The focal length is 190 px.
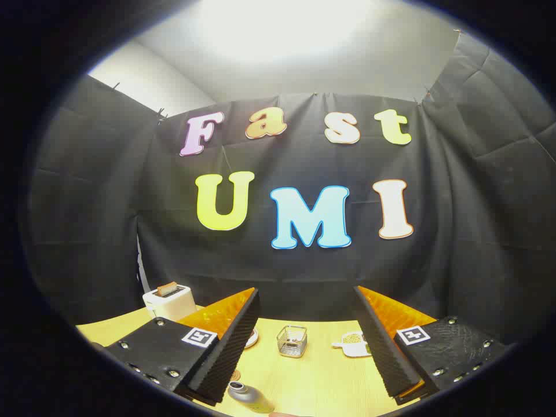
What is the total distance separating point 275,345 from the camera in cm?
44.4

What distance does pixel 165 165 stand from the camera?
99.9 cm

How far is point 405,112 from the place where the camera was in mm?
757

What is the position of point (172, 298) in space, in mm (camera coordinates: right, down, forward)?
(-394, 355, 527)

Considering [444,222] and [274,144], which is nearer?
[444,222]

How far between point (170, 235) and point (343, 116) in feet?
3.801

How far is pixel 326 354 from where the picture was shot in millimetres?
381

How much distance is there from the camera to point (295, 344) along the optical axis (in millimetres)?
401

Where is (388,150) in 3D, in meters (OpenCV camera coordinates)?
(0.513, -0.328, 0.751)

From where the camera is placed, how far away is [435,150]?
2.117 ft

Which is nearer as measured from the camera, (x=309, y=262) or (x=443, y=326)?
(x=443, y=326)

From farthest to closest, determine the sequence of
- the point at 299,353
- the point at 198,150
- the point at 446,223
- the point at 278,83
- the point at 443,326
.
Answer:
the point at 278,83, the point at 198,150, the point at 446,223, the point at 299,353, the point at 443,326

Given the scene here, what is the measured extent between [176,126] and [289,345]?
1465 mm

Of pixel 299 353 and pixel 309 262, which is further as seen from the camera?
pixel 309 262

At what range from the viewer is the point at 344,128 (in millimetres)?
823

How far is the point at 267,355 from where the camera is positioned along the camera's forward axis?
39.0cm

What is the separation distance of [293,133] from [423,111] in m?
0.793

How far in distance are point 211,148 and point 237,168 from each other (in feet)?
0.773

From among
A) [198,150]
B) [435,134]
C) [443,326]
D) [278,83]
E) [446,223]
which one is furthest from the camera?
[278,83]

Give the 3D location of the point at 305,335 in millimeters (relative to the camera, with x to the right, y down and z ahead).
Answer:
(63, 414, 423)

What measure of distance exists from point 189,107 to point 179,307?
7.336 feet

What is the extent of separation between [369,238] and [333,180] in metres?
0.317

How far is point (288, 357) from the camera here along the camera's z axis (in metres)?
0.374
